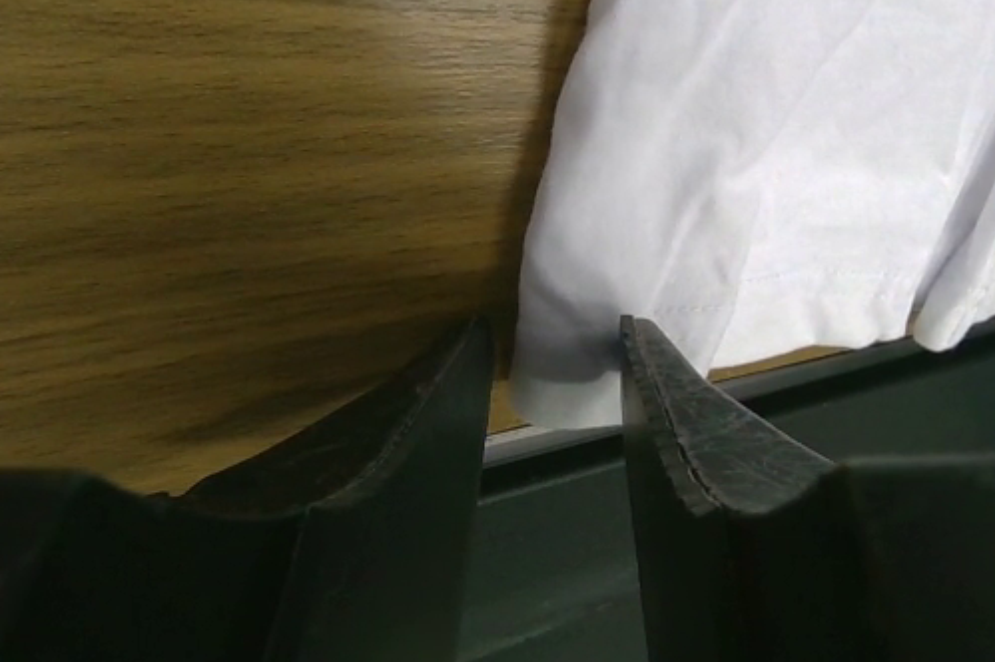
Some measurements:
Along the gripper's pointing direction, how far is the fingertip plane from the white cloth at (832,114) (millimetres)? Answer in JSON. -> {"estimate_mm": 38}
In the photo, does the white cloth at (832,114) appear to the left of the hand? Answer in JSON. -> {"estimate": false}
